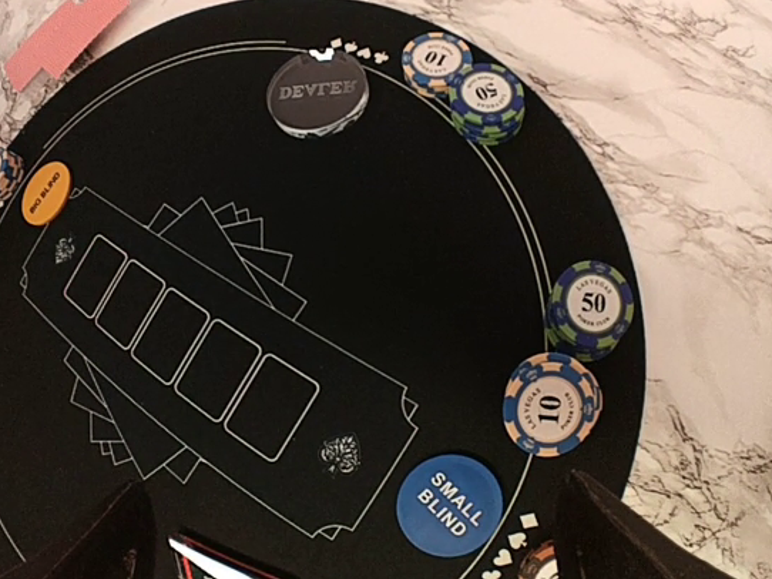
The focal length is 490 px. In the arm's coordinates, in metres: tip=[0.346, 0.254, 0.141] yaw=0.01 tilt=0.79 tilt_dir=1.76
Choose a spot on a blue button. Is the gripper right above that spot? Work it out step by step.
Blue button: pixel (450, 496)
Spot straight below the gripper: (405, 463)
Gap right in the image: about 0.021 m
Gap up in the image: about -0.017 m
Image right, in the arm's axes = (cos(yaw), sin(yaw)) = (cos(0.01), sin(0.01)) = (1.000, 0.010)
Image up, in the arm's axes = (-sin(yaw), cos(yaw)) = (-0.010, 1.000)
Move = gap right * image right + gap up * image up = 0.021 * (1.000, 0.010) + (-0.017) * (-0.010, 1.000) = (0.021, -0.017) m
Goal = tip + move = (0.346, 0.254) + (0.021, -0.017) = (0.367, 0.237) m
Length of the move = sqrt(0.021^2 + (-0.017)^2) = 0.027 m
Lined up (within 0.02 m)? 0.027 >= 0.02, so no
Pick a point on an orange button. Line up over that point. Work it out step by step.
Orange button: pixel (47, 190)
Spot straight below the gripper: (405, 463)
Gap right in the image: about -0.241 m
Gap up in the image: about 0.168 m
Image right, in the arm's axes = (cos(yaw), sin(yaw)) = (cos(0.01), sin(0.01)) = (1.000, 0.010)
Image up, in the arm's axes = (-sin(yaw), cos(yaw)) = (-0.010, 1.000)
Move = gap right * image right + gap up * image up = -0.241 * (1.000, 0.010) + 0.168 * (-0.010, 1.000) = (-0.243, 0.166) m
Goal = tip + move = (0.346, 0.254) + (-0.243, 0.166) = (0.103, 0.420) m
Length of the move = sqrt((-0.243)^2 + 0.166^2) = 0.294 m
Already lined up (within 0.02 m)? 0.294 >= 0.02, so no
